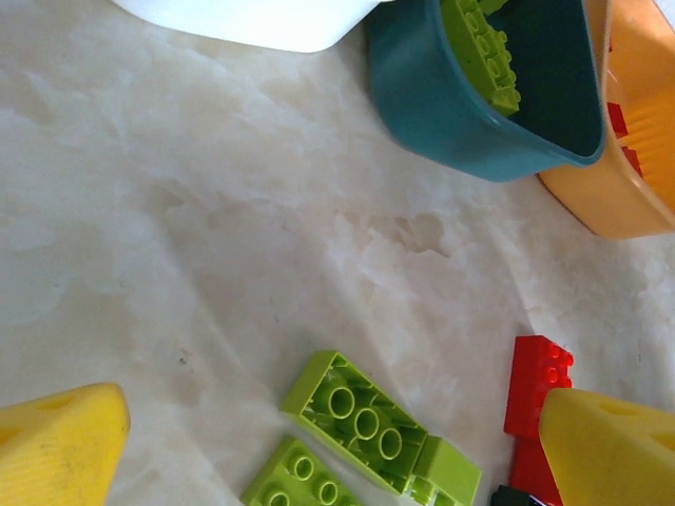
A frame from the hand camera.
Which of the lime green brick seen at [333, 401] or the red lego seen at [542, 363] could be slid left, as the camera sees it, without getting any closer to the other?
A: the red lego
B: the lime green brick

B

Sweeping your eyes left to right across the picture, which one do you see second, the lime green brick seen at [333, 401] or the red lego seen at [542, 363]?
A: the lime green brick
B: the red lego

B

